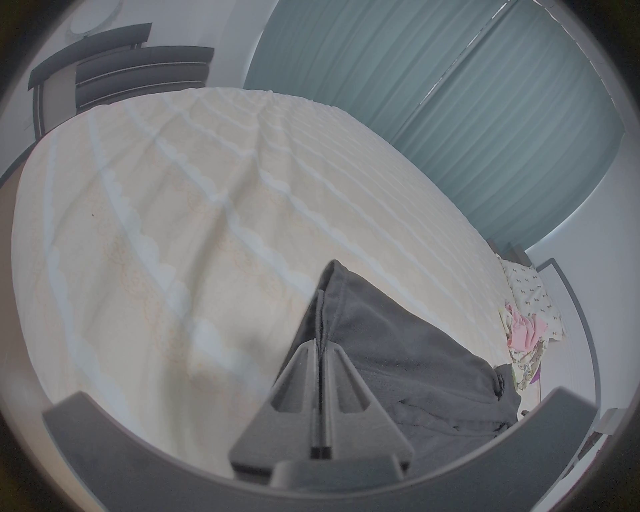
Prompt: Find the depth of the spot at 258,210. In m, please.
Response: 0.162 meters.

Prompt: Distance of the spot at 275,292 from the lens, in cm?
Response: 12.7 centimeters.

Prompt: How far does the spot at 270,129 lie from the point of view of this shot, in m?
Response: 0.280 meters.

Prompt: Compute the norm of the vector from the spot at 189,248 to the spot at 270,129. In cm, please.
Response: 29.7 centimeters.

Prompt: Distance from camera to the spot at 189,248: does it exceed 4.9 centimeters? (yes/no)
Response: Yes.

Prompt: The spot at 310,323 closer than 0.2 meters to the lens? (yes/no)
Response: Yes.

